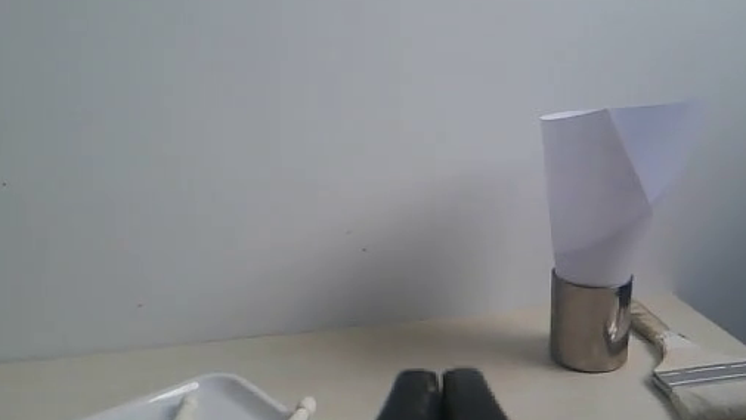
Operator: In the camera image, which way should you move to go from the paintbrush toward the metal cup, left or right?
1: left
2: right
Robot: 1
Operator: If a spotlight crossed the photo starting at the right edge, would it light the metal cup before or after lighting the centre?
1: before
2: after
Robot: 1
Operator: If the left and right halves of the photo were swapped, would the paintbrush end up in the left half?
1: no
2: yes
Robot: 2
